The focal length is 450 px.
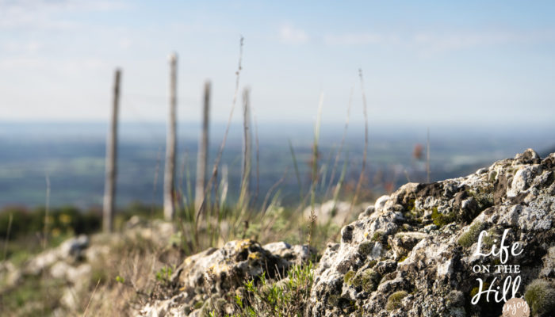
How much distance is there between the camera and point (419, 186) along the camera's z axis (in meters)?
2.34

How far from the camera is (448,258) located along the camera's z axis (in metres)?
1.90

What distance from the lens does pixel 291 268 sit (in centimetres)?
276

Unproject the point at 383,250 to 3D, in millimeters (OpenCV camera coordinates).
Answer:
(501, 437, 2141)

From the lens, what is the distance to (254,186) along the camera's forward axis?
12.4ft

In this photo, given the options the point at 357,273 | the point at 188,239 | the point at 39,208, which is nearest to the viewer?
the point at 357,273

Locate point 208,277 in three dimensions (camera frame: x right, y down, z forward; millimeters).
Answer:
(-425, 731, 2768)

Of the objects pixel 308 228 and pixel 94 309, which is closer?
pixel 308 228

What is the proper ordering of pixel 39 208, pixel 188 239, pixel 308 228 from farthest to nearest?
pixel 39 208 → pixel 188 239 → pixel 308 228

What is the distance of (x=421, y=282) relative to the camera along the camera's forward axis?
192 centimetres

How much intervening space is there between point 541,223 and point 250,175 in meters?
2.93

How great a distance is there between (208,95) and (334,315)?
396 inches

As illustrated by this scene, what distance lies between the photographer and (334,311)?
81.2 inches

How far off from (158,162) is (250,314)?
1.75 metres

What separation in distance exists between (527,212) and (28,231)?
49.1 ft

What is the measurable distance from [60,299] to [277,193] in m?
5.55

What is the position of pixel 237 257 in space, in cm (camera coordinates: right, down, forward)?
(-24, 60, 276)

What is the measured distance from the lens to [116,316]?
3201mm

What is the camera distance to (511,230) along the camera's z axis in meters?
1.90

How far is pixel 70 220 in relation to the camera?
13.8 m

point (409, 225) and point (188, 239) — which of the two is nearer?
point (409, 225)

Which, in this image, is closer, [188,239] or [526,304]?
[526,304]

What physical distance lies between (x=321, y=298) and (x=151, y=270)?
179 centimetres
